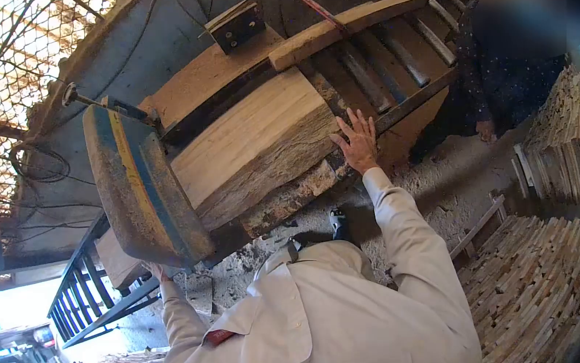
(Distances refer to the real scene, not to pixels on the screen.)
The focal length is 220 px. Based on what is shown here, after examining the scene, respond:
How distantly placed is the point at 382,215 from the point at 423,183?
1239 millimetres

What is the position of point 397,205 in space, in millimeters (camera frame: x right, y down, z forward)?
(245, 54, 465)

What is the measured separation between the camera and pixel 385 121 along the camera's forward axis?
2.004ft

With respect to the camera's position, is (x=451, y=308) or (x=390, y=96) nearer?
(x=451, y=308)

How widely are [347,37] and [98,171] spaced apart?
0.858 m

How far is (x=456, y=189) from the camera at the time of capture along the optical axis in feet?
4.666

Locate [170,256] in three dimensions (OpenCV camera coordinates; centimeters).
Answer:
(-26.5, 16.8, 42.7)

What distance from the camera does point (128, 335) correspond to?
184.0 cm

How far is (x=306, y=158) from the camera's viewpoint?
0.611 metres

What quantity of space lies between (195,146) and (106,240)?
603mm

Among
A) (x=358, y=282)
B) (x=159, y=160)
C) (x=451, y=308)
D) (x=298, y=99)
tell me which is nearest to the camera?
(x=451, y=308)

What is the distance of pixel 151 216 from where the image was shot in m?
0.435

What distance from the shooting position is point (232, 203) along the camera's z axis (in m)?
0.629

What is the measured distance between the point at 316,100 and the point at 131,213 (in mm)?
550

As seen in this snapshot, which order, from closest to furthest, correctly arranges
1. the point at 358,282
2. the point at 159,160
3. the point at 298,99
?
the point at 358,282, the point at 159,160, the point at 298,99

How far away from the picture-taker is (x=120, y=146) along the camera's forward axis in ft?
1.490

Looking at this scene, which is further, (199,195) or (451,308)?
(199,195)

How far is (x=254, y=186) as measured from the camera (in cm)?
62.1

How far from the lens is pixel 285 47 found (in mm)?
560

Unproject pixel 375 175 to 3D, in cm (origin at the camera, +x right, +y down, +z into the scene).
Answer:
(21.1, -1.6, 52.1)

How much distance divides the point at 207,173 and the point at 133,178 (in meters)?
0.228

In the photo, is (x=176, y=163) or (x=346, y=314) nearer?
(x=346, y=314)

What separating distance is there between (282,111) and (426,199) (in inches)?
54.73
